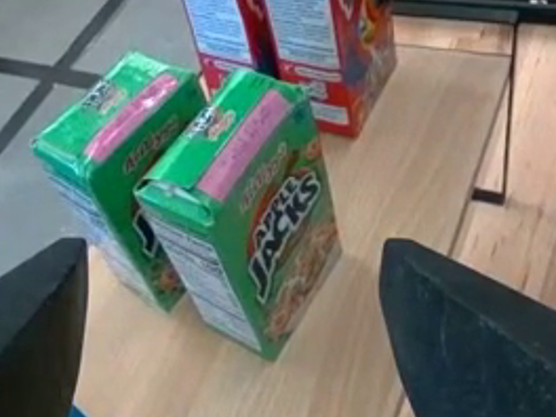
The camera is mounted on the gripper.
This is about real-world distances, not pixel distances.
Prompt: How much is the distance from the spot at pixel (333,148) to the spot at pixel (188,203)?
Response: Approx. 7.0 inches

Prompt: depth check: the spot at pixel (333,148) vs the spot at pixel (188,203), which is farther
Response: The spot at pixel (333,148)

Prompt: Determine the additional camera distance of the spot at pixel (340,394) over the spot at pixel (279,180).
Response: Approx. 1.7 inches

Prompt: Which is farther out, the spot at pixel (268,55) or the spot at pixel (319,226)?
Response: The spot at pixel (268,55)

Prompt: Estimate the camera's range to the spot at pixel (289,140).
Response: Approx. 11.1 inches

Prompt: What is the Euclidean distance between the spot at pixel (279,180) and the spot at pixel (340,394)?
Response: Approx. 4.3 inches

